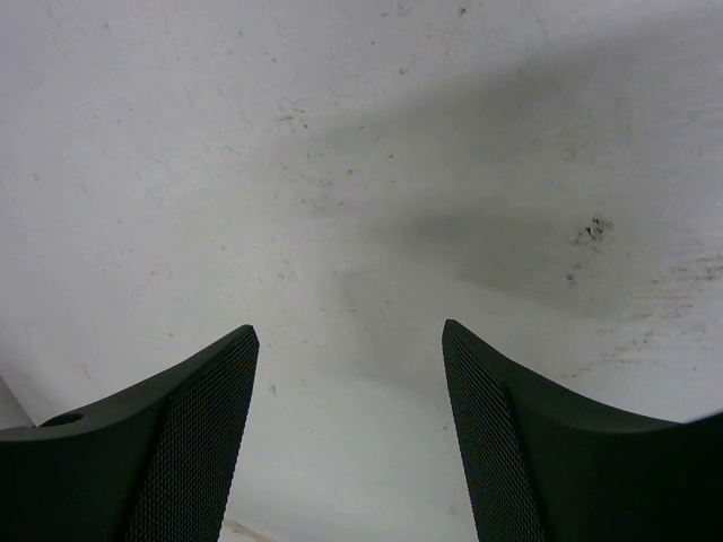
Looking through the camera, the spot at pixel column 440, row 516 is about 242 millimeters away.
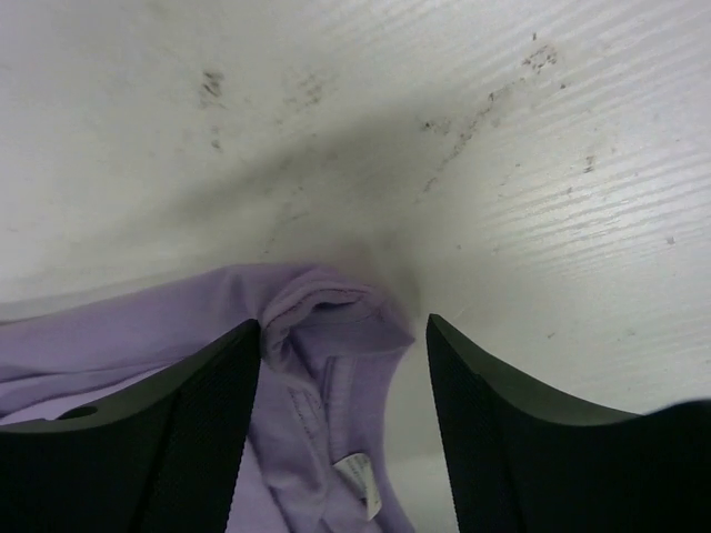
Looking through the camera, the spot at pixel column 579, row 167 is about 131 millimeters away.
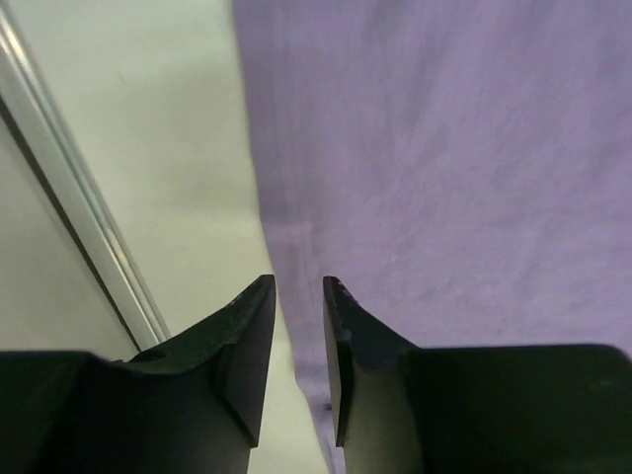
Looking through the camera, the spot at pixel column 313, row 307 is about 212 millimeters away.
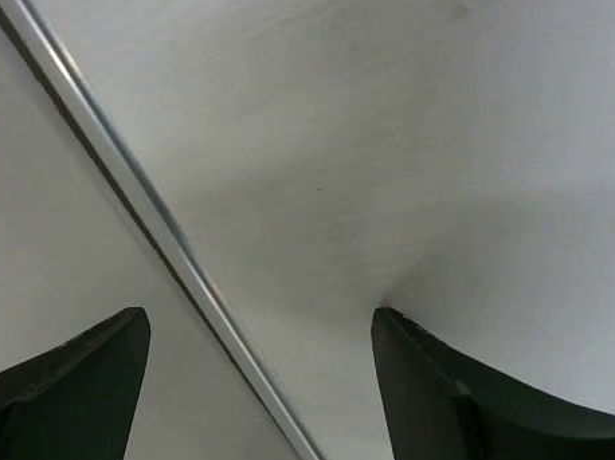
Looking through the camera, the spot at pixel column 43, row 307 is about 211 millimeters away.
